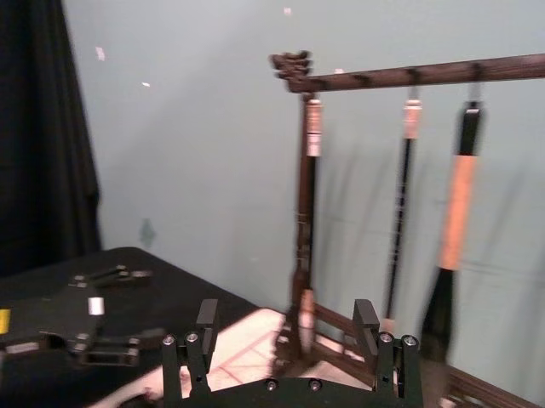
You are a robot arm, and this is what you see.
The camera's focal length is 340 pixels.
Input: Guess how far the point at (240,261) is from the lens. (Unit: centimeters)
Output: 60.8 cm
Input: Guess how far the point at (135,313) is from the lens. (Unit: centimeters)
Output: 53.2 cm
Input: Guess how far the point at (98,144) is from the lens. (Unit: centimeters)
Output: 98.2 cm
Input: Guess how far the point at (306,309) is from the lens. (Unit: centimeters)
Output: 36.8 cm
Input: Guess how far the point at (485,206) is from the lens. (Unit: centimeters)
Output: 33.1 cm
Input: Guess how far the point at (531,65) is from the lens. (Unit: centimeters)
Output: 18.9 cm
